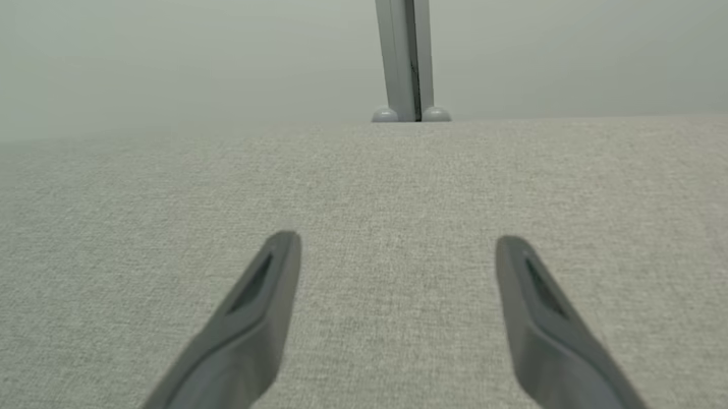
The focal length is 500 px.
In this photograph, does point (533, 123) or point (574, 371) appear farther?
point (533, 123)

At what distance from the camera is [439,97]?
674 mm

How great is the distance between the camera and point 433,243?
248mm

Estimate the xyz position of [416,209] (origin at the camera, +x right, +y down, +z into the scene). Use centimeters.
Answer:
(3.0, 0.2, 27.6)

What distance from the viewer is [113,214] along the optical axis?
1.056ft

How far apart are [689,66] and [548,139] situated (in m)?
0.370

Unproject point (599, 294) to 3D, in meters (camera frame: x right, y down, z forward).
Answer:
(0.101, 0.038, 0.204)

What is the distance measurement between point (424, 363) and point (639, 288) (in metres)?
0.100

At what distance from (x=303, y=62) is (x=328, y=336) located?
53.4 cm

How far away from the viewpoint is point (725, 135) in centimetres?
31.5

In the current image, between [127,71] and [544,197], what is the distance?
673mm

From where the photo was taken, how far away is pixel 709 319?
0.611 feet

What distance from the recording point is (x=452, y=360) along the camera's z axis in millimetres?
189

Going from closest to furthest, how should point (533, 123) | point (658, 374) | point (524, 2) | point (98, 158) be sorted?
point (658, 374)
point (533, 123)
point (98, 158)
point (524, 2)

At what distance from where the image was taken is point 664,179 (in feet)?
0.893

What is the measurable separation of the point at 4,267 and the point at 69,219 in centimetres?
4.7

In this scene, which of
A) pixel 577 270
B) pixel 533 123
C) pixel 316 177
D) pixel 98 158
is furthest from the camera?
pixel 98 158

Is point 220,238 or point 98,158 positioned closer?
point 220,238

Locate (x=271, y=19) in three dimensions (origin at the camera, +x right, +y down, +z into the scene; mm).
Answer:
(-117, -237, 659)

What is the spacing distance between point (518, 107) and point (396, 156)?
1.240ft

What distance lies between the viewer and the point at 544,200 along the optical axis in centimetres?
26.8

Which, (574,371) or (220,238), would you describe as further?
(220,238)

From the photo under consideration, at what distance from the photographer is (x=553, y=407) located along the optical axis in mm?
74
